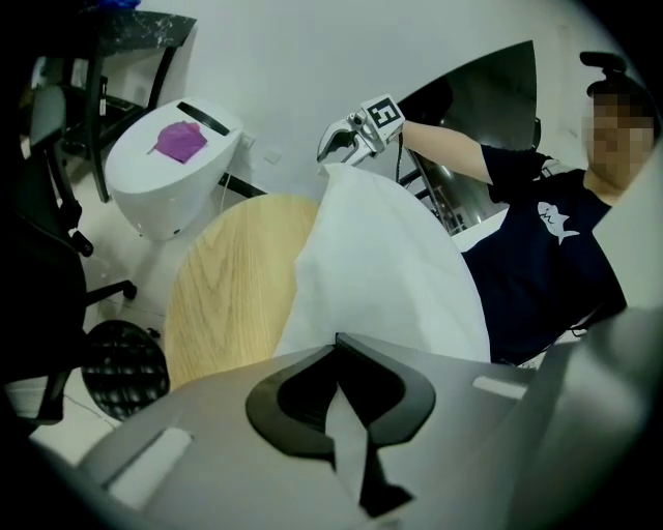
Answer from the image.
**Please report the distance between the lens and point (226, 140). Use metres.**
Close to 0.484 metres.

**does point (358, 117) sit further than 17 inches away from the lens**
no

